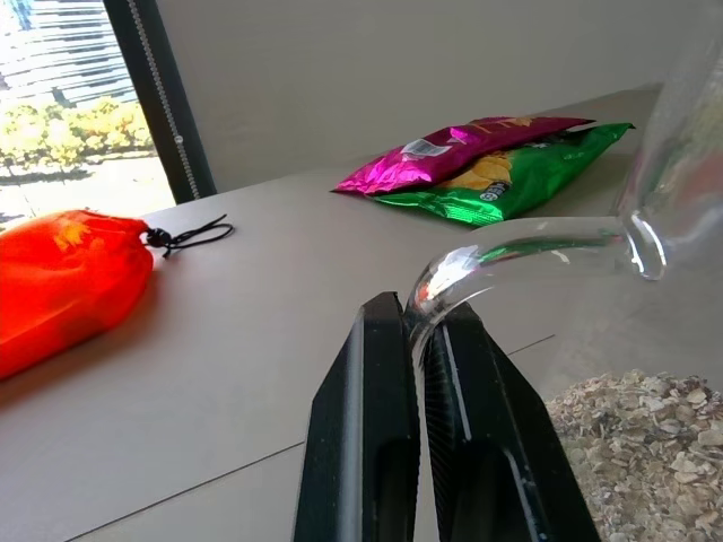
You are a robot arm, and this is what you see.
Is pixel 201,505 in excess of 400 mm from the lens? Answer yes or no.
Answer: No
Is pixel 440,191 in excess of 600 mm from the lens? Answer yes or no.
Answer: No
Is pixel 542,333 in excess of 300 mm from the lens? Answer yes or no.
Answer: No
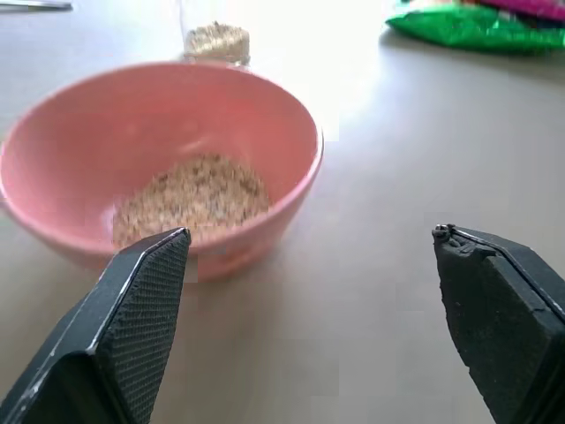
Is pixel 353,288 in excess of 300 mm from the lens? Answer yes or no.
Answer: No
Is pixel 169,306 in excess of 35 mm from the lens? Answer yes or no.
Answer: Yes
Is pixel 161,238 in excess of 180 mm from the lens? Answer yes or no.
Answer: No
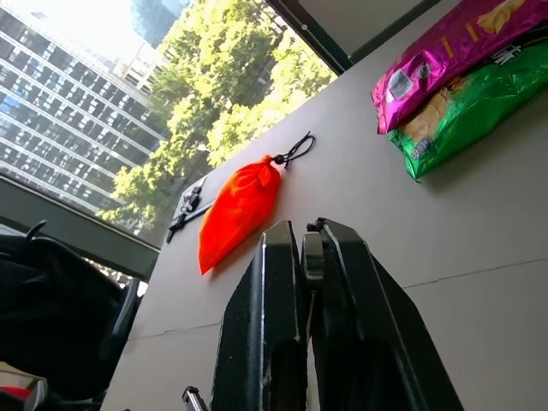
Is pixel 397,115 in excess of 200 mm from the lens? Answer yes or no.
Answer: Yes
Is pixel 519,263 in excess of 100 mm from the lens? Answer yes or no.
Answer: Yes
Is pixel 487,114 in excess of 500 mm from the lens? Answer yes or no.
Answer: No
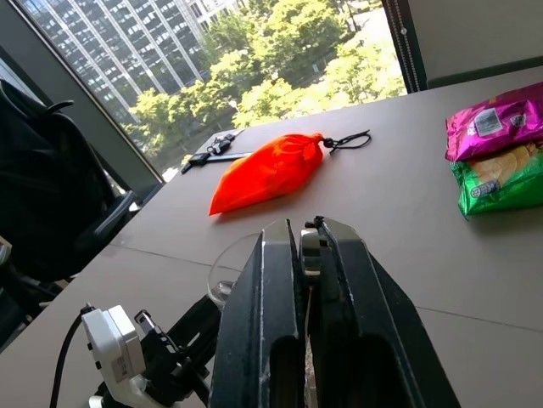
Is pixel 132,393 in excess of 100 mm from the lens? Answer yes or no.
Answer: Yes
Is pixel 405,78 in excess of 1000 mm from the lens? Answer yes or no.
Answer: No
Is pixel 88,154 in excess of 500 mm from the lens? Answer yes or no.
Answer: Yes
